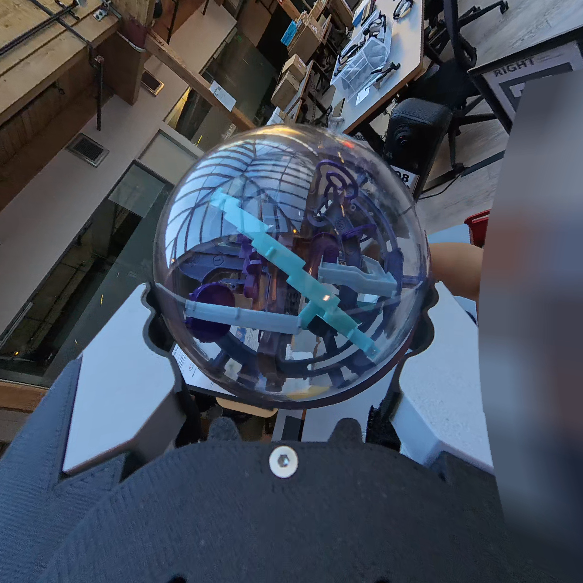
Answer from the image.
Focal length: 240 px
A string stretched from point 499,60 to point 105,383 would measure 95 cm.
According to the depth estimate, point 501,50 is 200 cm from the camera.
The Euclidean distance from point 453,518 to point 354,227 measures 10 cm.
